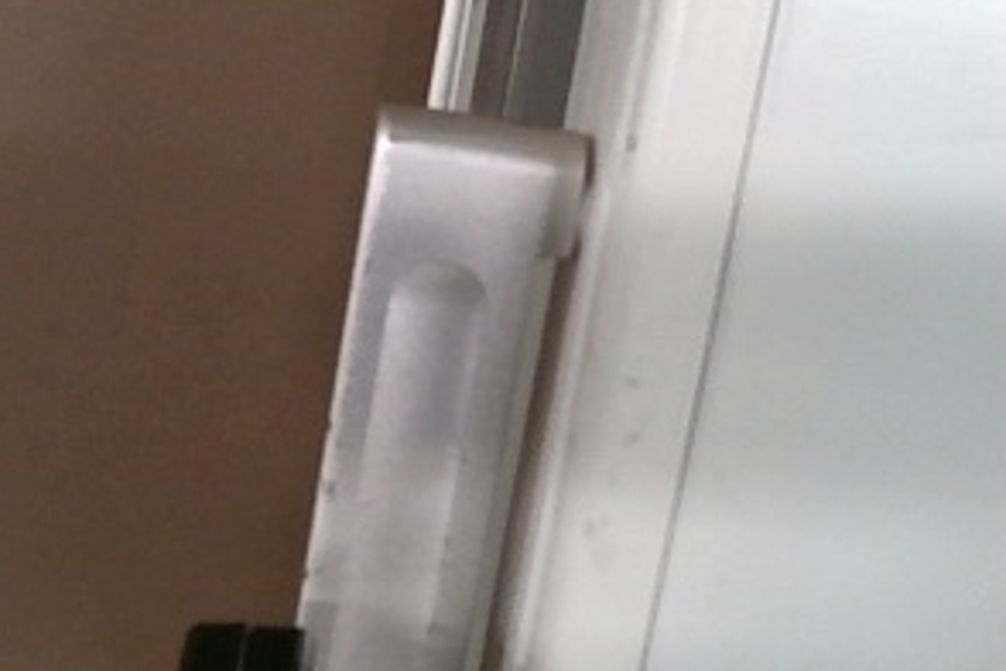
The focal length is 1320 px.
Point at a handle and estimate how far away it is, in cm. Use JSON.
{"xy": [467, 227], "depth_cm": 16.1}
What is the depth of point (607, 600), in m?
0.15
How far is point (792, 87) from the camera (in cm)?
14.4
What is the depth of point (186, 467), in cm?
36.2
